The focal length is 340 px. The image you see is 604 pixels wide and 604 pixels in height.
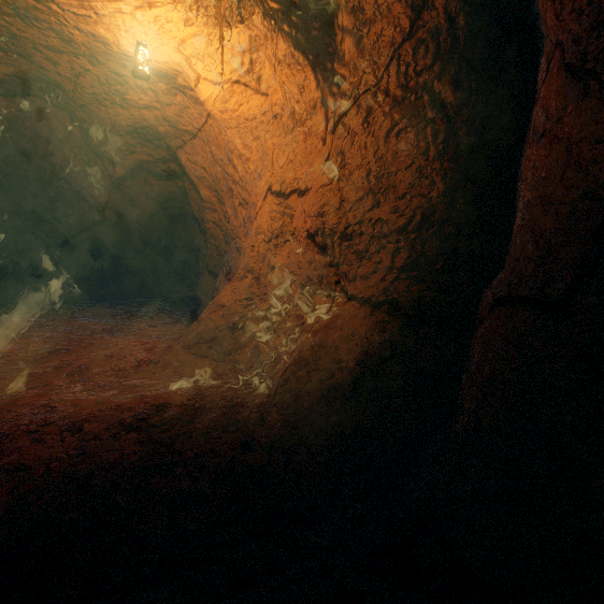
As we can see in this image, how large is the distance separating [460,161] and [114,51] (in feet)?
18.4

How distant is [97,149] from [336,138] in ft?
22.1

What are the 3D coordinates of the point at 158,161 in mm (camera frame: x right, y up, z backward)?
(-3439, 3361, -7945)

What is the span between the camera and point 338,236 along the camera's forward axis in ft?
11.2

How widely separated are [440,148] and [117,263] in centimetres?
870

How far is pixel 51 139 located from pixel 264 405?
8387 millimetres

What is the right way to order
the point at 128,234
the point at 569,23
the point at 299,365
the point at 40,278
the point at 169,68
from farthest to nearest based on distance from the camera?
1. the point at 128,234
2. the point at 40,278
3. the point at 169,68
4. the point at 299,365
5. the point at 569,23

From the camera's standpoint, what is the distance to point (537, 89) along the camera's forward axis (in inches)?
95.5

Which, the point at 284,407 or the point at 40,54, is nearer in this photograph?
the point at 284,407

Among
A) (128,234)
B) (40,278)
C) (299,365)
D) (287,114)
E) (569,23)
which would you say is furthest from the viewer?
(128,234)

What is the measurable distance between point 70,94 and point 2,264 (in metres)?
4.11

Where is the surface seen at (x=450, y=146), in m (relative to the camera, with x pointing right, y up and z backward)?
(1.17, 1.23, -2.72)

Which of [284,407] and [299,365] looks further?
[299,365]

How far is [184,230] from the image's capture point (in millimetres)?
9604

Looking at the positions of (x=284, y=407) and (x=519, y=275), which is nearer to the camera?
(x=519, y=275)

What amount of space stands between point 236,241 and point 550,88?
18.2ft

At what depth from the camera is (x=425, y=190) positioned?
2.83 metres

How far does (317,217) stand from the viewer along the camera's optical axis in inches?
143

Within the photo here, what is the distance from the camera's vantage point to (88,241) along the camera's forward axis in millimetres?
8664

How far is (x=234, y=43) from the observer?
186 inches

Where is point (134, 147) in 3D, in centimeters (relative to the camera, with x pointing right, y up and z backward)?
(-380, 351, -751)

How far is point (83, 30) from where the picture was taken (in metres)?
4.86

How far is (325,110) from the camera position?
407cm
